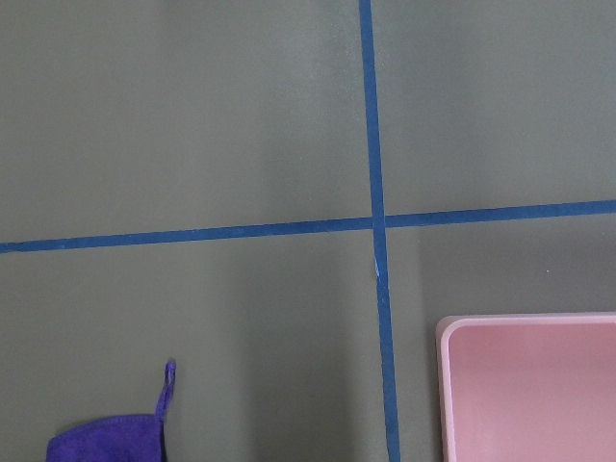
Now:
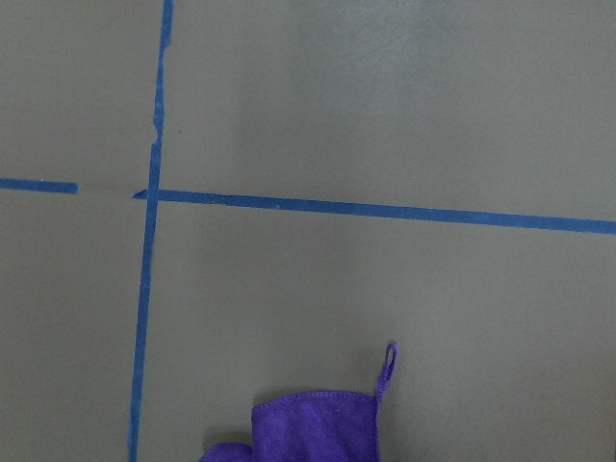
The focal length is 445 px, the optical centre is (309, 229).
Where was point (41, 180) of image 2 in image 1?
out of view
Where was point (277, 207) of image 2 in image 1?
[62, 247]
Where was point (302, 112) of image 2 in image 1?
[77, 159]
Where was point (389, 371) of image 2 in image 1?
[168, 392]
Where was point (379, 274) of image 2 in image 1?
[154, 297]
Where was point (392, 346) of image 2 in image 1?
[169, 366]
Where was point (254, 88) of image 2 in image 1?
[36, 144]
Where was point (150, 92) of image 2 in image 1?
out of view
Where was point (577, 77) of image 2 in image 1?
[304, 95]
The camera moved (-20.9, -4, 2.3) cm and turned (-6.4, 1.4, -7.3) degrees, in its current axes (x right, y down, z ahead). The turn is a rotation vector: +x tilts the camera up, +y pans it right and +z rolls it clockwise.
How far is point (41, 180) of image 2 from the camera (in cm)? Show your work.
In image 1: out of view, so can't triangulate
Depth by eye ≈ 40.5 cm
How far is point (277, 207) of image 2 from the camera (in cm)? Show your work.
In image 1: (62, 247)
Lens distortion: small
Corrected for the turn = (62, 247) rotated by (6.4, -1.4, 7.3) degrees = (49, 164)
Disparity in x = 49 - 277 = -228 px
Pixels from centre = 49 - 309 = -260 px
Depth = (focal length * move right - pixels from centre * move ahead) / disparity = (445 * (-20.9) - (-260) * 2.3) / (-228) = (-9300.5 - (-598)) / (-228) = -8702.5 / (-228) = 38.2 cm
